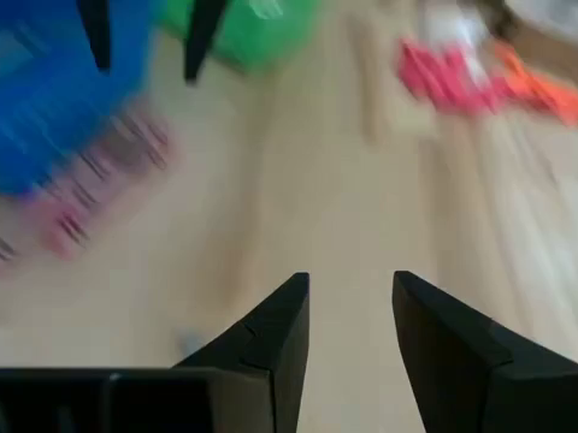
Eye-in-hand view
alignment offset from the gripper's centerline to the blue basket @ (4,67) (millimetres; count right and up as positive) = (-215, 59)
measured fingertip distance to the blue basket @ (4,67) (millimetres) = 282
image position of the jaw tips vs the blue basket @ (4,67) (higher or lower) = lower
